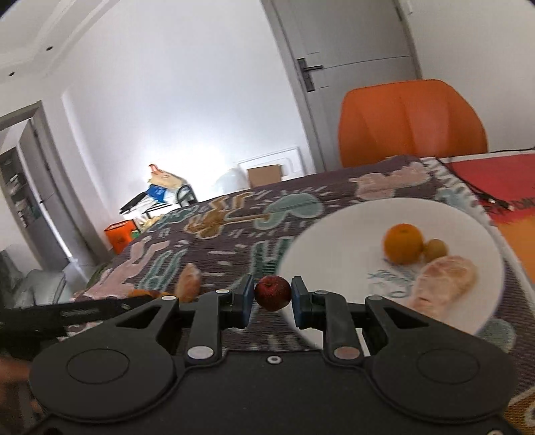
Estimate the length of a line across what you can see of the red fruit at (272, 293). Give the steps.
Actual size ~ 1.7 cm
Opposite edges: (263, 306), (284, 278)
Size in the image = sqrt((284 - 263)**2 + (306 - 278)**2) = 35 px
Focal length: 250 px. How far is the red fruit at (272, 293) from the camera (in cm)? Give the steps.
Depth = focal length * actual size / size in the image = 250 * 1.7 / 35 = 12.1 cm
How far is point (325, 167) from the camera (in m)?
1.694
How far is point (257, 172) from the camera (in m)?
1.760
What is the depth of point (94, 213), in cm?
224.7
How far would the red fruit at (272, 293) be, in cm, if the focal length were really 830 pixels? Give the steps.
Depth = focal length * actual size / size in the image = 830 * 1.7 / 35 = 40.3 cm
